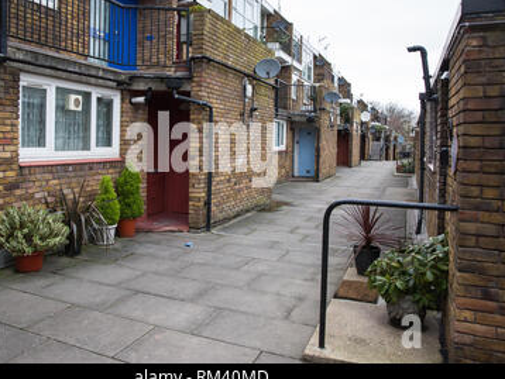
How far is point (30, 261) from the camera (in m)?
4.88
